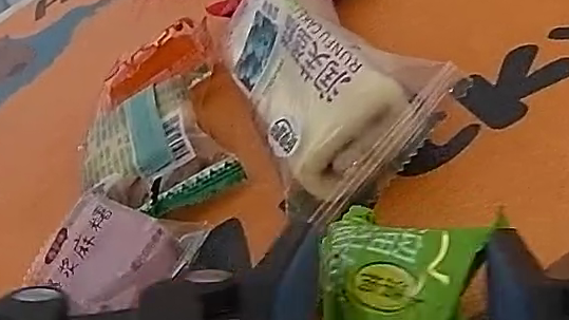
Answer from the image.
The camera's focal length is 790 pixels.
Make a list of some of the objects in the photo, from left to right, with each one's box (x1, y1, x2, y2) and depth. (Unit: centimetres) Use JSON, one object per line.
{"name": "purple snack packet", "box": [27, 192, 184, 314], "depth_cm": 21.4}
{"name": "red snack packet", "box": [106, 18, 213, 106], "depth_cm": 31.7}

